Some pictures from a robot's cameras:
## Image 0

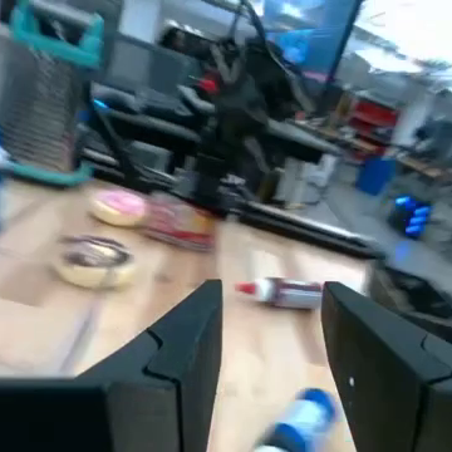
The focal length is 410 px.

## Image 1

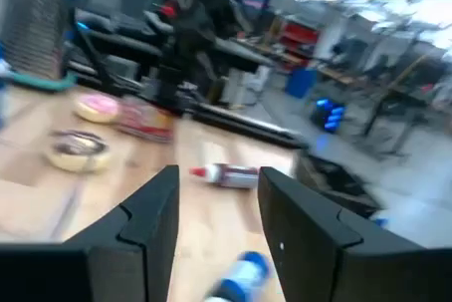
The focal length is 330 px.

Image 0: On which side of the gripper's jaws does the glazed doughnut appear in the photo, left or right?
Left.

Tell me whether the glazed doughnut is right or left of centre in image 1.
Left.

